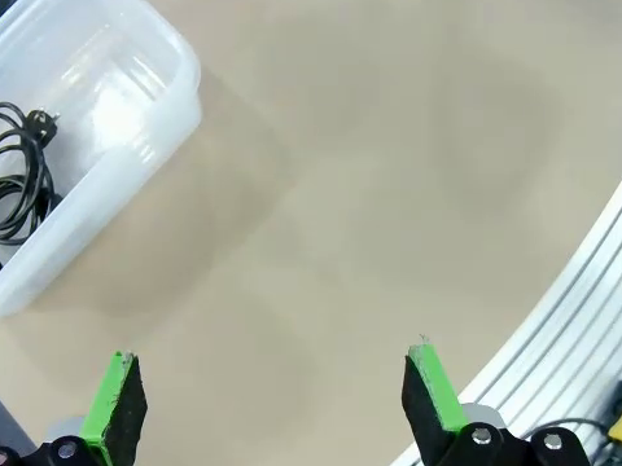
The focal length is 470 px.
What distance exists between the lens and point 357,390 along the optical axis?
40.9 cm

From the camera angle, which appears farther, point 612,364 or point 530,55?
point 612,364

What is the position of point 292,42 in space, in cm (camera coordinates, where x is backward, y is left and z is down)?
(-45.2, 1.7, -19.5)

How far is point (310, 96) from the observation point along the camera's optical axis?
444 millimetres

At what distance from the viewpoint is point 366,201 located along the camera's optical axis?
0.430m

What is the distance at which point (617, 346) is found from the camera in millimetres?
543

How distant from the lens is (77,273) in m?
0.429

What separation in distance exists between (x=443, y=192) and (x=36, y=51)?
1.411 ft

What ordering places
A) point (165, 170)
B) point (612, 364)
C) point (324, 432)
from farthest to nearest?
point (612, 364), point (165, 170), point (324, 432)

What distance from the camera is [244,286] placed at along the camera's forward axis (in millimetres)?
424

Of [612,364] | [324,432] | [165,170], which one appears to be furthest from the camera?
[612,364]

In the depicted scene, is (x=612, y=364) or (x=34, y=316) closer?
(x=34, y=316)

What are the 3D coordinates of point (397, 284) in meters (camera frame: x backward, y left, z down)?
(-0.420, -0.078, 0.046)

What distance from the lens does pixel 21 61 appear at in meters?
0.390

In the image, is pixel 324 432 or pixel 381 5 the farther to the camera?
pixel 381 5

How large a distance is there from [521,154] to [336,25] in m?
0.228

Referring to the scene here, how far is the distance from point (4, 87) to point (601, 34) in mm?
668

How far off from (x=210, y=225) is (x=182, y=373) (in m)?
0.142

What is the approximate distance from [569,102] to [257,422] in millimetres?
452

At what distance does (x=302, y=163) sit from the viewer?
43.6 centimetres

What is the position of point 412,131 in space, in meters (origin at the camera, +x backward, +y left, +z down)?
(-0.436, -0.098, -0.097)

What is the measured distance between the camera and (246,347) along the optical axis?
416 millimetres

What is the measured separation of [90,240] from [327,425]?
0.288 m
